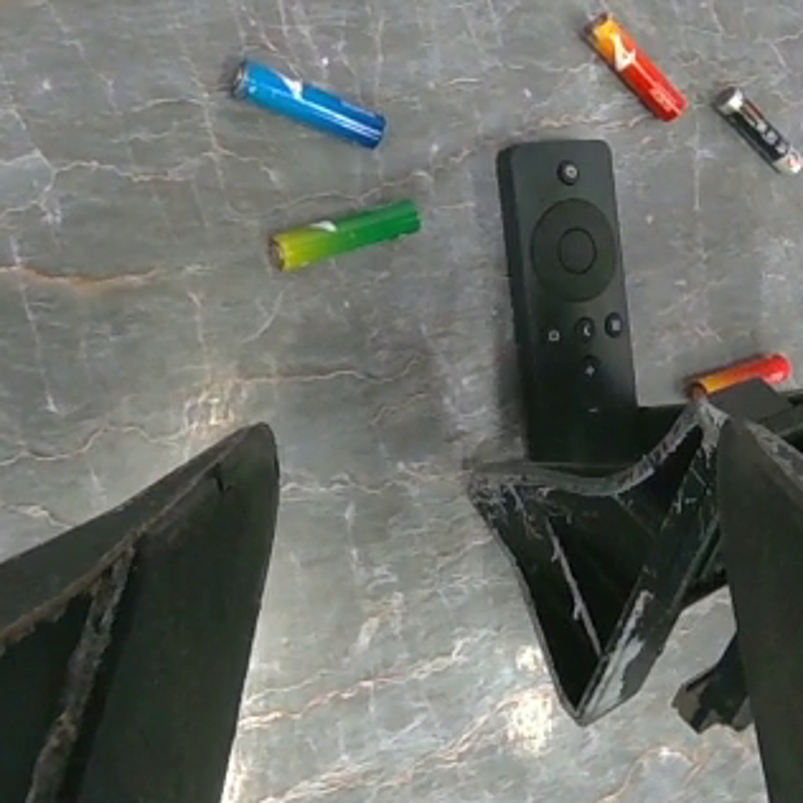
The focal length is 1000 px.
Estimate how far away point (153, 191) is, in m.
0.256
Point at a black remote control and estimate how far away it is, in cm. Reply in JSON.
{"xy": [557, 194], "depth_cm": 30.9}
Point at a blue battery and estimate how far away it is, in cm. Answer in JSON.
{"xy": [257, 82], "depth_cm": 26.0}
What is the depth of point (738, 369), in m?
0.360
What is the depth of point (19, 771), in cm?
7.2
